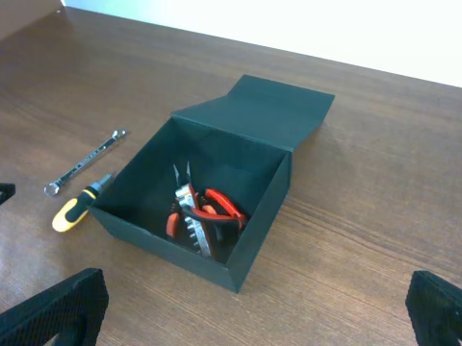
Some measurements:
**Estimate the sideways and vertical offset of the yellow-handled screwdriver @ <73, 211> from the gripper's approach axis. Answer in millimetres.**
Move the gripper 263 mm left and 165 mm down.

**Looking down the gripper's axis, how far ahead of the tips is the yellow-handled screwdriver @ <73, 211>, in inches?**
Something like 12.0 in.

